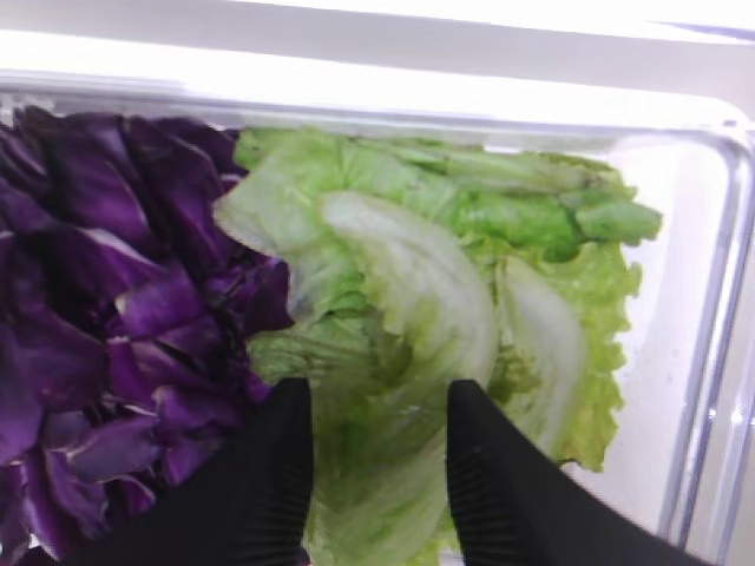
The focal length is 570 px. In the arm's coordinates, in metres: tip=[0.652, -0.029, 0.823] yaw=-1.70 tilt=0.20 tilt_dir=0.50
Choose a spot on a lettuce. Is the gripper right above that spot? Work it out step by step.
Lettuce: pixel (435, 318)
Spot straight below the gripper: (384, 404)
Gap right in the picture ≈ 0.011 m
Gap up in the picture ≈ 0.021 m
Picture right, in the arm's axes = (cos(yaw), sin(yaw)) = (cos(-1.70), sin(-1.70)) = (-0.129, -0.992)
Picture up, in the arm's axes = (-sin(yaw), cos(yaw)) = (0.992, -0.129)
Move = gap right · picture right + gap up · picture up = 0.011 · (-0.129, -0.992) + 0.021 · (0.992, -0.129) = (0.019, -0.014) m
Target = tip + move = (0.652, -0.029) + (0.019, -0.014) = (0.671, -0.043) m
Length of the move = √(0.019² + (-0.014)²) = 0.024 m
Lined up (within 0.02 m)? 0.024 ≥ 0.02, so no
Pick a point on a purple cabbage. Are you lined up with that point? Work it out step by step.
Purple cabbage: pixel (113, 318)
Spot straight below the gripper: (384, 404)
Gap right in the picture ≈ -0.068 m
Gap up in the picture ≈ 0.013 m
Picture right, in the arm's axes = (cos(yaw), sin(yaw)) = (cos(-1.70), sin(-1.70)) = (-0.129, -0.992)
Picture up, in the arm's axes = (-sin(yaw), cos(yaw)) = (0.992, -0.129)
Move = gap right · picture right + gap up · picture up = -0.068 · (-0.129, -0.992) + 0.013 · (0.992, -0.129) = (0.022, 0.066) m
Target = tip + move = (0.652, -0.029) + (0.022, 0.066) = (0.674, 0.037) m
Length of the move = √(0.022² + 0.066²) = 0.070 m
Lined up (within 0.02 m)? 0.070 ≥ 0.02, so no
